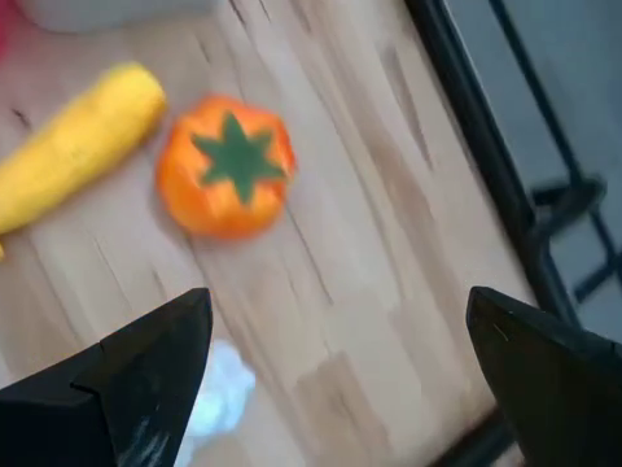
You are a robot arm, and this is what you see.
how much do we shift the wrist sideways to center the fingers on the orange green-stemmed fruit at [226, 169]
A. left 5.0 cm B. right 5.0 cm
A
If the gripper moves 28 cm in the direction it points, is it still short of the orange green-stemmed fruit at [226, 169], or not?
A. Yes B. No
B
